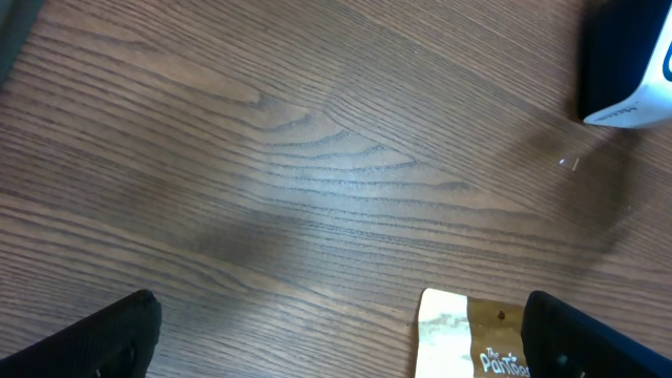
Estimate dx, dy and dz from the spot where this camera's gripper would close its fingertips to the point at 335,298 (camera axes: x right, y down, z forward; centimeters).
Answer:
(0.0, 5.1, 17.0)

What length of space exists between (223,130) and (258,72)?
50 mm

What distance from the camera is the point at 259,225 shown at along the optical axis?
250 mm

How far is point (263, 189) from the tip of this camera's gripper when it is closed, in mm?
168

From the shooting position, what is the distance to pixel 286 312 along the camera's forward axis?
0.836 feet

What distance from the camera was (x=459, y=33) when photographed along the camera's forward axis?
0.30 metres

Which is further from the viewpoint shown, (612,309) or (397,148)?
(612,309)

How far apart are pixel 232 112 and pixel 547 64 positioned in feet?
0.96

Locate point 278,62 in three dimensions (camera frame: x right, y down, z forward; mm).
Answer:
(-44, -95, 255)

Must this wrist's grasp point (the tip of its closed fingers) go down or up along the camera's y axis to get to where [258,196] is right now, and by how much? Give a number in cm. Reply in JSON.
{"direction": "up", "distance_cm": 2.8}

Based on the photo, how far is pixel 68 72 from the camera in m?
0.22

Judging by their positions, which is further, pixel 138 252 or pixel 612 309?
pixel 612 309

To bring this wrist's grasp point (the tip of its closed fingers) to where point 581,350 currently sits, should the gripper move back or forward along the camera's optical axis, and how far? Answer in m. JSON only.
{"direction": "back", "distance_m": 0.026}

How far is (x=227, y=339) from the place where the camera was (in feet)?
0.80

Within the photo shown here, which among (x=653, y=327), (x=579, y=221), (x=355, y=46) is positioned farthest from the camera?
(x=653, y=327)

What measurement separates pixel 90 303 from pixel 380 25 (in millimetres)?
293

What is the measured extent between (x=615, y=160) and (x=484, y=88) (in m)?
0.17

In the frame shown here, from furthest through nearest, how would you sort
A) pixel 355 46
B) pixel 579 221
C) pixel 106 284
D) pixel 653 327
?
1. pixel 653 327
2. pixel 579 221
3. pixel 355 46
4. pixel 106 284

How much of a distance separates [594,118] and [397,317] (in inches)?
10.16

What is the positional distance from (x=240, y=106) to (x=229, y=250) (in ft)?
0.34

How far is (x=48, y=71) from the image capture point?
217mm

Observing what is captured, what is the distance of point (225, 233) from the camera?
244 mm

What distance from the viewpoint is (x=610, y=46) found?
0.983 feet

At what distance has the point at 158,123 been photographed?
9.18 inches

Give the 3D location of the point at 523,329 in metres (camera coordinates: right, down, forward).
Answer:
(0.050, 0.037, 0.090)

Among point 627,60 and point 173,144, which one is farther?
point 627,60

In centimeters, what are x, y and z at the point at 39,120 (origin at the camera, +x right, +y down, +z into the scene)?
(-19.0, -4.4, 21.5)
